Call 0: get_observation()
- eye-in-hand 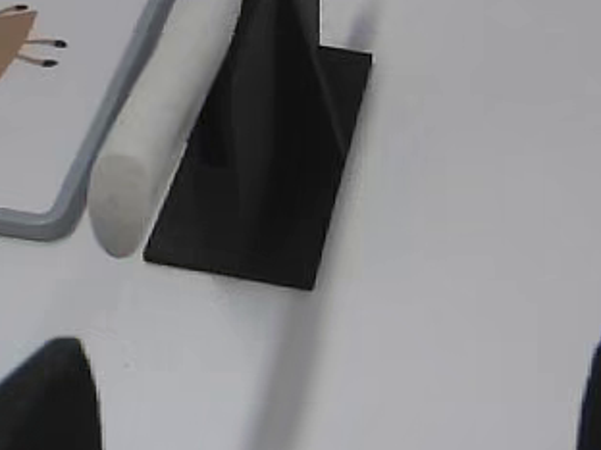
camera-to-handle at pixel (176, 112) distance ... 29 cm
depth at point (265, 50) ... 38 cm
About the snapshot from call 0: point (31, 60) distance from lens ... 50 cm
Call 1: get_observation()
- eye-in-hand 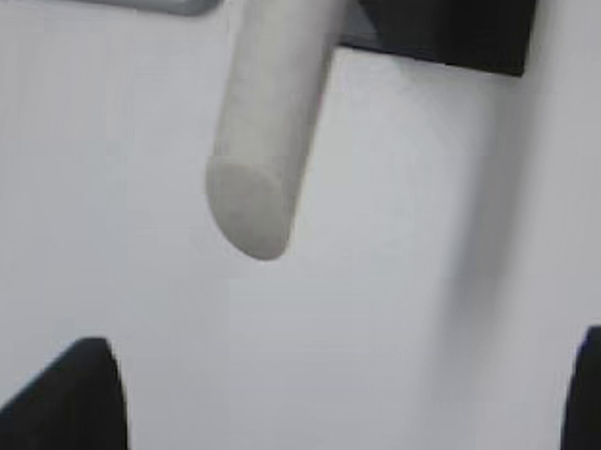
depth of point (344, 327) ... 33 cm
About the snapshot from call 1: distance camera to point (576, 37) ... 32 cm
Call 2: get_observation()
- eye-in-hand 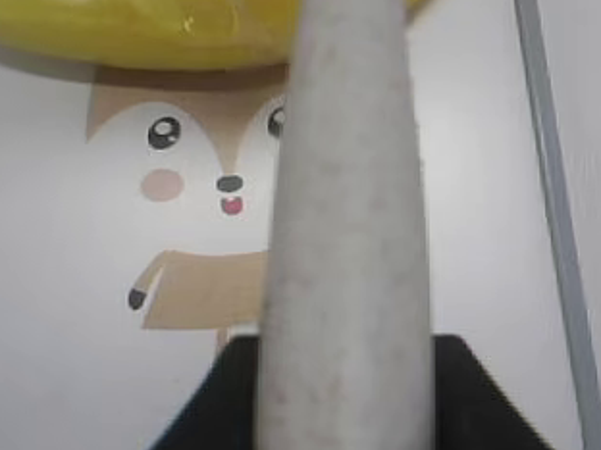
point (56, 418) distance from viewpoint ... 29 cm
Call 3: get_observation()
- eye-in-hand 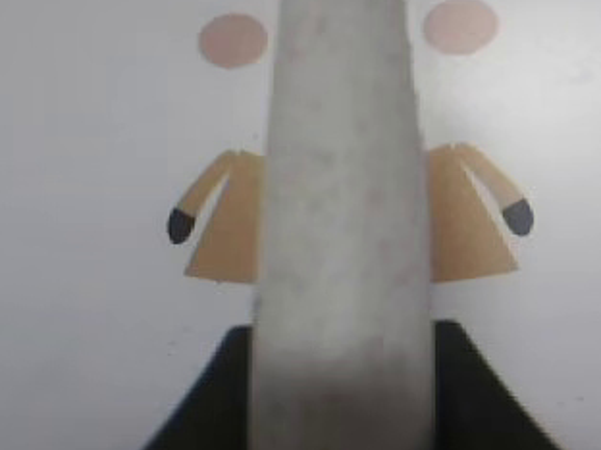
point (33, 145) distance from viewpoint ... 19 cm
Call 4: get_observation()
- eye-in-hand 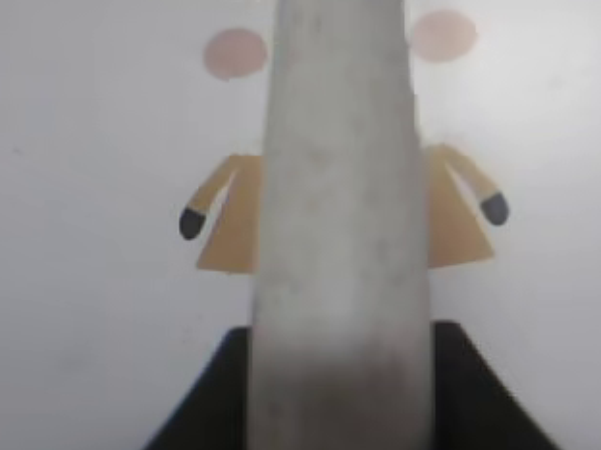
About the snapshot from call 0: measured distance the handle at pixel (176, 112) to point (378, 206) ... 18 cm
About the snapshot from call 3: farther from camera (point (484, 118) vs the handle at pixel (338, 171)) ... point (484, 118)
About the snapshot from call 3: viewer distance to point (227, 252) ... 18 cm
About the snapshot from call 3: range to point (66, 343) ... 19 cm
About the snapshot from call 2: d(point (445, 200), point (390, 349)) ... 22 cm
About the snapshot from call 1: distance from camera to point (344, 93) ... 34 cm
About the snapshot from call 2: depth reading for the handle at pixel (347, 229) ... 10 cm
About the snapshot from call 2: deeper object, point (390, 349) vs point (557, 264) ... point (557, 264)
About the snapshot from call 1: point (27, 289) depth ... 36 cm
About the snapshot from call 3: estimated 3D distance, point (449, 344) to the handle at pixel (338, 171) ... 3 cm
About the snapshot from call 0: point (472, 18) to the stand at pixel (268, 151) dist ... 18 cm
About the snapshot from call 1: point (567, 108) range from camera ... 32 cm
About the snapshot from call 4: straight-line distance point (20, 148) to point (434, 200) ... 9 cm
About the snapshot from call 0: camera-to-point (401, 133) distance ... 48 cm
